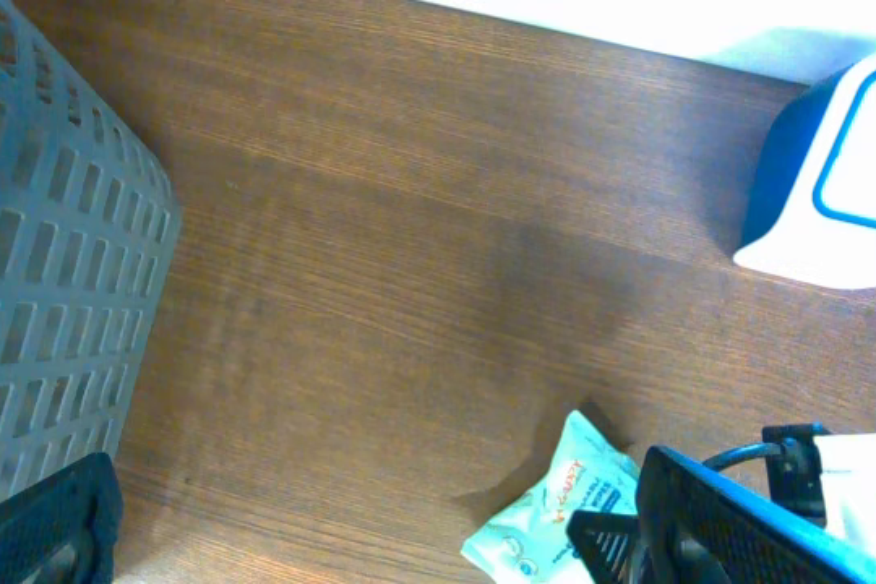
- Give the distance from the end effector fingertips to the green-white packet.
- 30 centimeters.
